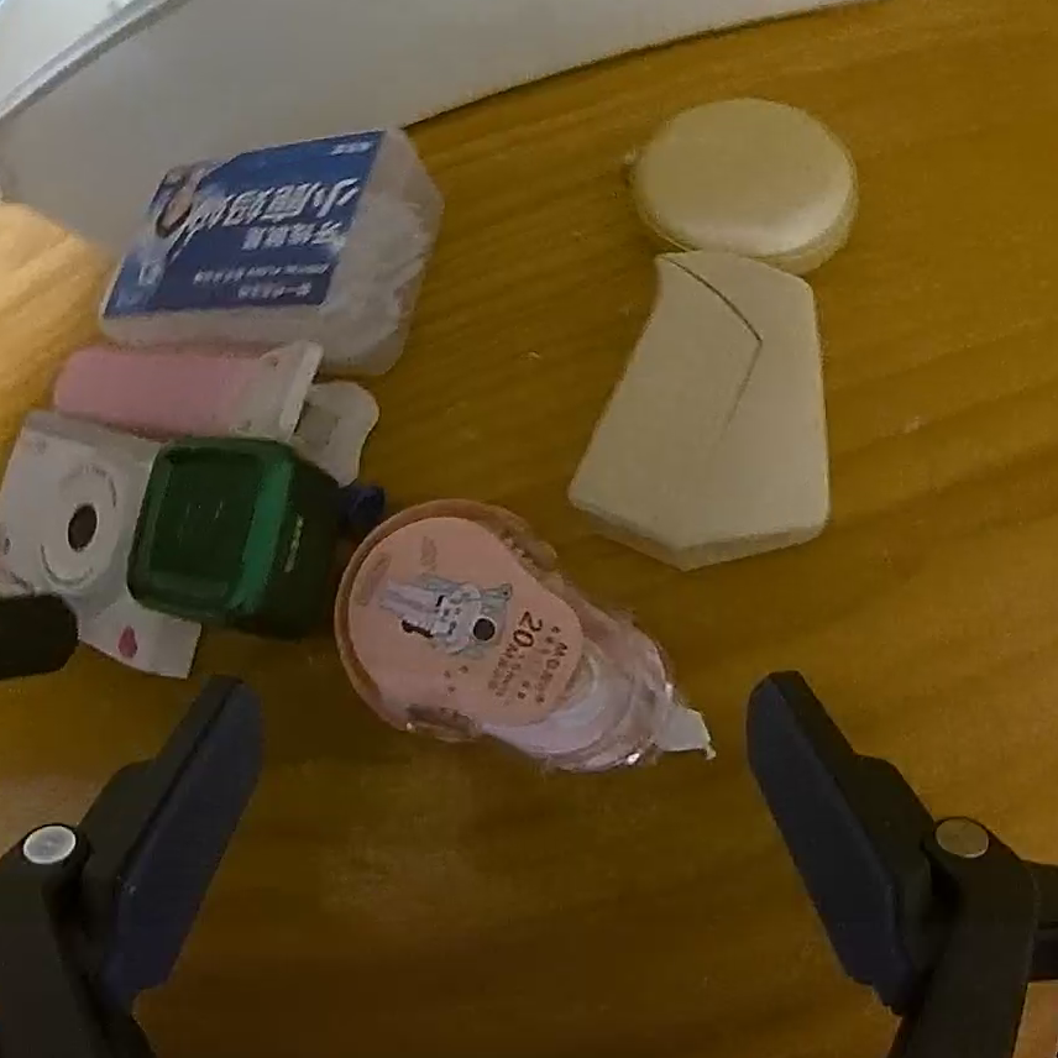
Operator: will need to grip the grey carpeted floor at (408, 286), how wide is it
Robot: I can't see the grey carpeted floor here.
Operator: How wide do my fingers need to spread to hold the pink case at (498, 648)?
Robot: About 37 millimetres.
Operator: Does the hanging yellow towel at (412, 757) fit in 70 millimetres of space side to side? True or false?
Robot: This photo doesn't show any hanging yellow towel.
